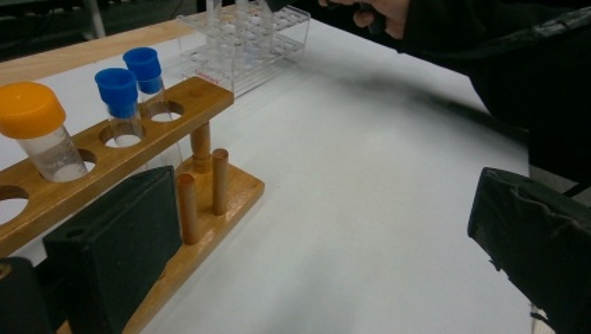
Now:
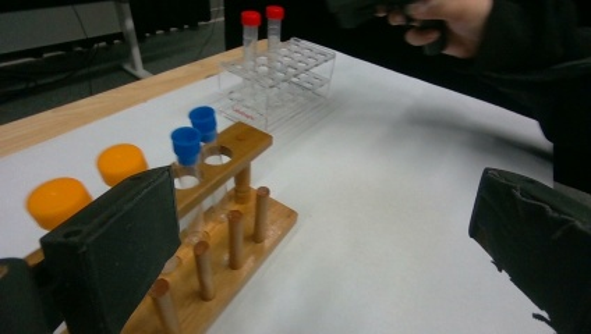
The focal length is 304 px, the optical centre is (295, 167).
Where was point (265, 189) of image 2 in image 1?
[223, 152]
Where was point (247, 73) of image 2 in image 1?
[211, 29]
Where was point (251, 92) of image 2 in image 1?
[217, 54]
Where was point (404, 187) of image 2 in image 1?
[381, 157]
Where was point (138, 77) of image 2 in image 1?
hidden
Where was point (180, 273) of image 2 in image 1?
hidden
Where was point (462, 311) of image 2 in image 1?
[438, 284]
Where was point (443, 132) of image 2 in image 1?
[421, 104]
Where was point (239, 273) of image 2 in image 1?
[194, 248]
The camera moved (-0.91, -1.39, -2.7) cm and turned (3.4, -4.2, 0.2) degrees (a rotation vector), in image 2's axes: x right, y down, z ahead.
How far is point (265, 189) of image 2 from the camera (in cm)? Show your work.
Same point in image 1: (223, 152)
Lens distortion: small
Without the rotation = (223, 152) rotated by (-3.4, 4.2, -0.2) degrees = (246, 170)
Parallax in x = 246 - 265 = -19 px
Pixels from centre = 246 - 295 = -49 px
Depth = (focal length · move right - pixels from centre · move ahead) / parallax = (304 · (-0.91) - (-49) · (-2.7)) / (-19) = (-276.64 - 132.3) / (-19) = -408.94 / (-19) = 21.5 cm
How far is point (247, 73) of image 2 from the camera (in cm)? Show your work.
Same point in image 1: (211, 29)
Lens distortion: small
Without the rotation = (211, 29) rotated by (-3.4, 4.2, -0.2) degrees = (236, 53)
Parallax in y = 53 - 73 = -20 px
Pixels from centre = 53 - 167 = -114 px
Depth = (focal length · move down - pixels from centre · move ahead) / parallax = (304 · (-1.39) - (-114) · (-2.7)) / (-20) = (-422.56 - 307.8) / (-20) = -730.36 / (-20) = 36.5 cm
